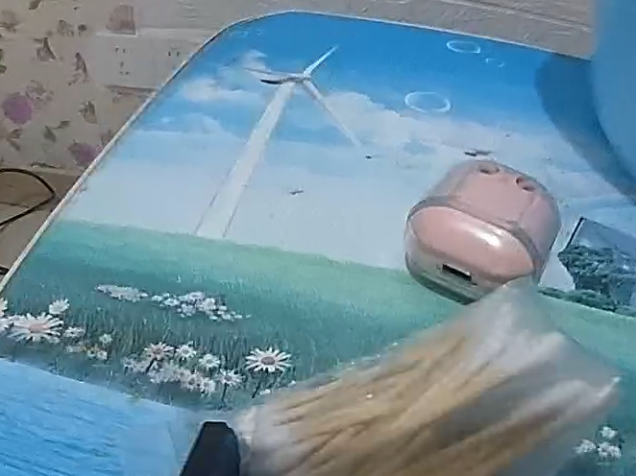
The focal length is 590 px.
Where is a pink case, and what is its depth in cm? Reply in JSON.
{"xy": [488, 221], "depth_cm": 15.7}
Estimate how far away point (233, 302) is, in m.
0.17
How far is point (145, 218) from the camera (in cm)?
19.1
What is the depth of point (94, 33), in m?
0.75
